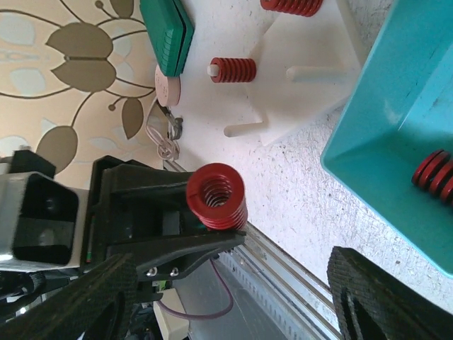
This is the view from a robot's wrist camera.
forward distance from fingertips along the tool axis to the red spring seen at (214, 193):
62 mm
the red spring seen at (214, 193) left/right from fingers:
Left 8 mm
